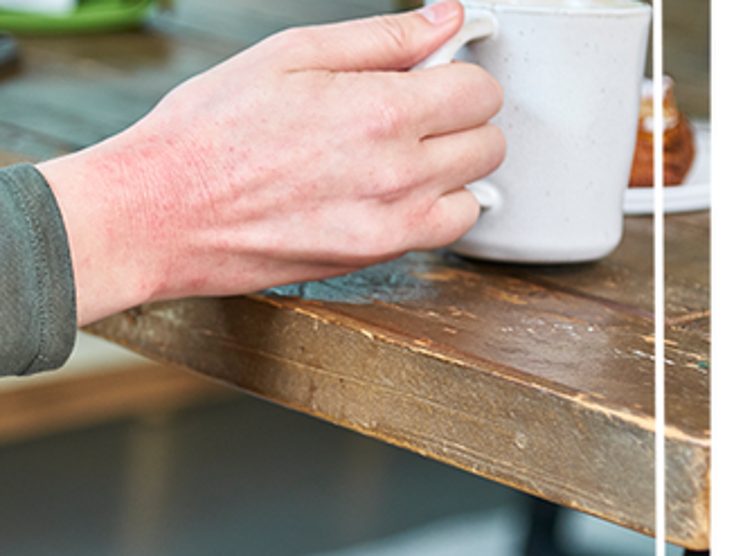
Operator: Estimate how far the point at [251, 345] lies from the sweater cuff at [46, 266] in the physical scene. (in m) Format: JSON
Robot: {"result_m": 0.091}
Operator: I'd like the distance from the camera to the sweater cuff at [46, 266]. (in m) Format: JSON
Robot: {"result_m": 0.784}
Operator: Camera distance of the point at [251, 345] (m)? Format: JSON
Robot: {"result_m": 0.821}
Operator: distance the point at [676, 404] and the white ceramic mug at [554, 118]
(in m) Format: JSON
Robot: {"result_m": 0.143}
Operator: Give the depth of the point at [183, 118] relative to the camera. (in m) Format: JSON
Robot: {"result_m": 0.814}
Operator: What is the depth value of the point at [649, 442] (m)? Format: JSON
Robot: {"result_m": 0.721}
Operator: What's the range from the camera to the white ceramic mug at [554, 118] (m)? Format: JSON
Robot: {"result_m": 0.830}
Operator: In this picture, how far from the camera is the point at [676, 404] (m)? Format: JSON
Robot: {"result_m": 0.739}
